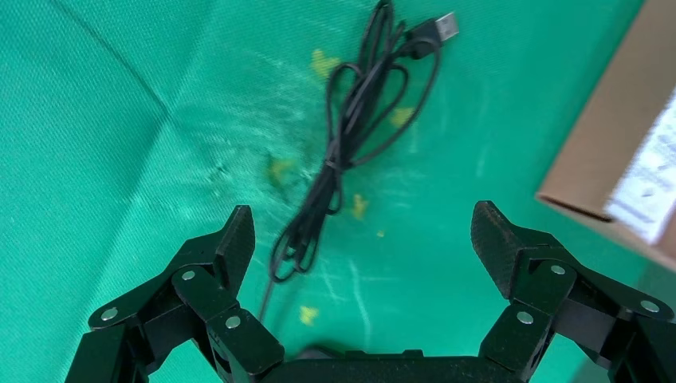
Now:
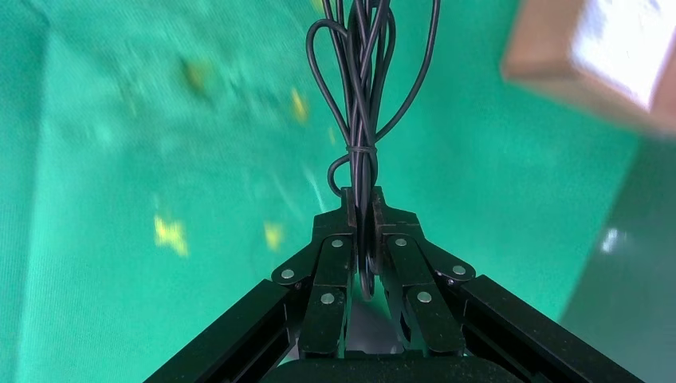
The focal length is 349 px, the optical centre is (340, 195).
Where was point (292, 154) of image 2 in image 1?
[343, 245]
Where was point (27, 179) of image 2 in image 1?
[108, 240]
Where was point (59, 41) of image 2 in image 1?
[171, 128]
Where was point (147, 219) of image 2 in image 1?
hidden
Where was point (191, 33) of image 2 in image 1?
[284, 134]
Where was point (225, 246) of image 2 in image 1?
hidden
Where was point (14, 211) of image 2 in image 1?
[89, 265]
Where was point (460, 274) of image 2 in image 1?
on the gripper
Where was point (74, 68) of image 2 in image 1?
[177, 151]
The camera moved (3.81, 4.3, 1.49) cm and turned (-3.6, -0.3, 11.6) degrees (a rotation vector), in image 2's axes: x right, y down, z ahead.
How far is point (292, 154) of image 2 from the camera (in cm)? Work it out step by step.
Match in image 1: (343, 245)
Lens distortion: small
With the camera's turn undone = (343, 245) rotated by (3.6, 0.3, -11.6) degrees = (353, 221)
Disparity in y = 221 − 154 = 67 px
Pixels from centre = 221 − 195 = 26 px
Depth = (focal length × move down − pixels from centre × move ahead) ÷ disparity = (349 × 4.3 − 26 × 1.49) ÷ 67 = (1500.7 − 38.74) ÷ 67 = 1461.96 ÷ 67 = 21.8 cm
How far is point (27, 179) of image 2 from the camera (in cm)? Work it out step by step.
Match in image 1: (108, 240)
Lens distortion: small
With the camera's turn undone = (108, 240) rotated by (3.6, 0.3, -11.6) degrees = (124, 263)
Disparity in x = 124 − 27 = 97 px
Pixels from centre = 124 − 340 = -216 px
Depth = (focal length × move right − pixels from centre × move ahead) ÷ disparity = (349 × 3.81 − (-216) × 1.49) ÷ 97 = (1329.69 − (-321.84)) ÷ 97 = 1651.53 ÷ 97 = 17.0 cm
